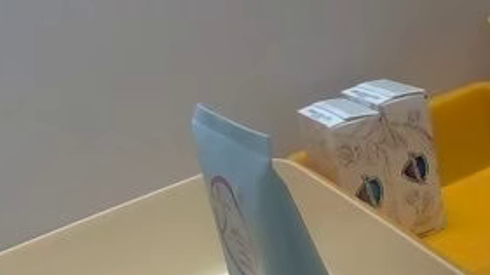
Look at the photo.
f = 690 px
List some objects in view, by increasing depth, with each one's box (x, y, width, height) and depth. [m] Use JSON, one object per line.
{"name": "small patterned box", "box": [298, 99, 96, 119], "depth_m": 0.427}
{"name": "small patterned box", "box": [344, 80, 101, 155], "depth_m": 0.457}

